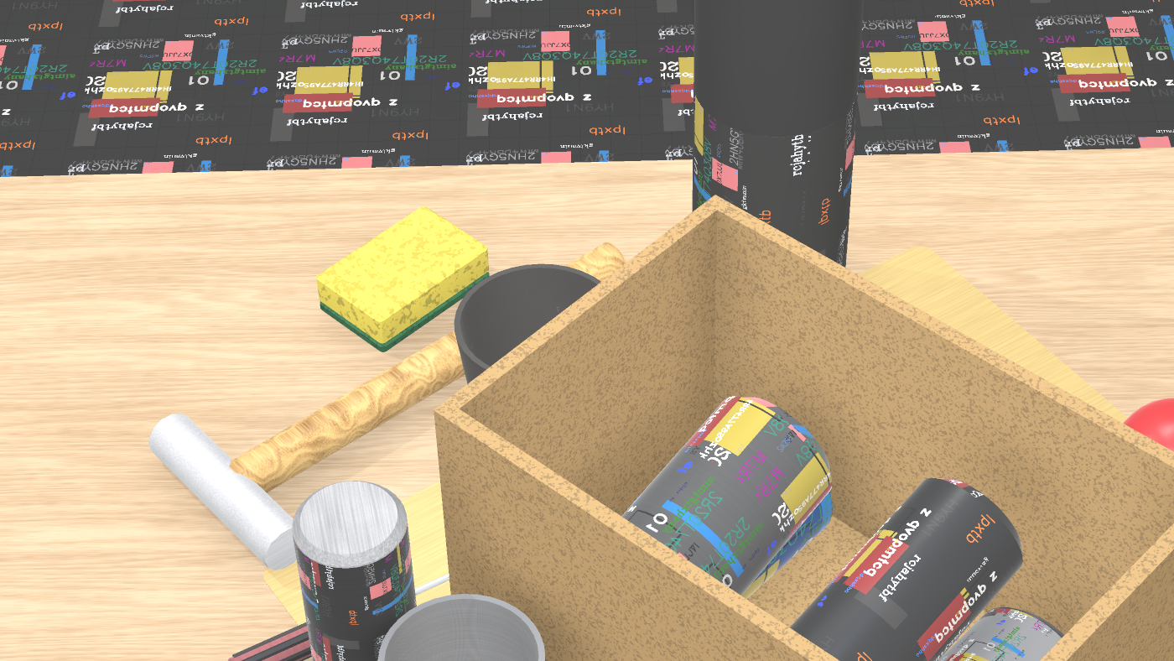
The surface at (x=727, y=366) and the surface at (x=506, y=15): how much farther off is the second one, in feet? Digits only.

5.7

Please tell me the depth of the hammer at (x=312, y=438) as seen from the camera. Give it in feet. Digits only.

4.4

What's farther from the viewpoint: the sponge at (x=402, y=278) or the jar at (x=735, y=491)?

sponge

Checking: how far is the surface at (x=895, y=655) from my camera right now, in feet? Digits only.

3.6

What is the depth value of the surface at (x=1069, y=51), in feet? Digits only.

9.8

